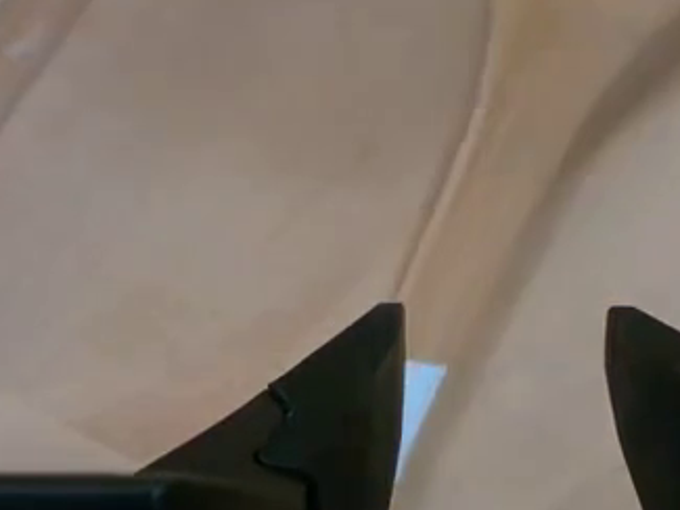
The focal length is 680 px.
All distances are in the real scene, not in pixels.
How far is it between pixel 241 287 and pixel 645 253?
96 millimetres

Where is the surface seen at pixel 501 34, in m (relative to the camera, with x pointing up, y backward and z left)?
(0.045, -0.133, -0.033)

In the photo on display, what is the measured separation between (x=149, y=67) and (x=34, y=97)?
23mm

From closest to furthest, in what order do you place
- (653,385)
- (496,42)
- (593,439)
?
(653,385) < (496,42) < (593,439)

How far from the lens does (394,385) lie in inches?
3.68

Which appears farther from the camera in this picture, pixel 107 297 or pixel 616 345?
pixel 107 297

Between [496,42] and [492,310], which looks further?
[492,310]

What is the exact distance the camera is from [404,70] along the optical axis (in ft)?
0.451

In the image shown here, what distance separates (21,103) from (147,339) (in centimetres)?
5.8

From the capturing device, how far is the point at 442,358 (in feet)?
0.553

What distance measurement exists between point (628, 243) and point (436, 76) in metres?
0.062

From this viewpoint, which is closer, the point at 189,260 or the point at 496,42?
the point at 496,42

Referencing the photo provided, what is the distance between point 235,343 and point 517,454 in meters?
0.082

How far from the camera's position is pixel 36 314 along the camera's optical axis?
16.3 cm

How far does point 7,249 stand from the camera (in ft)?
0.510

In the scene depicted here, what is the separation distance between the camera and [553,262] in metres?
0.157

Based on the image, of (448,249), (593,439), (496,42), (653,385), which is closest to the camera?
(653,385)

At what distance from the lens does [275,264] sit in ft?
0.516

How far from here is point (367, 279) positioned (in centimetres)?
15.9

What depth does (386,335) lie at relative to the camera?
9.1cm

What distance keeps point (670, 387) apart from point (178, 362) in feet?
0.397

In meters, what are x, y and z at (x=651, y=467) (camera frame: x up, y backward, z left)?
(-0.026, -0.080, -0.039)

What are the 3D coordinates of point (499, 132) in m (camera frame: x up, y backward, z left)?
(0.027, -0.143, -0.035)
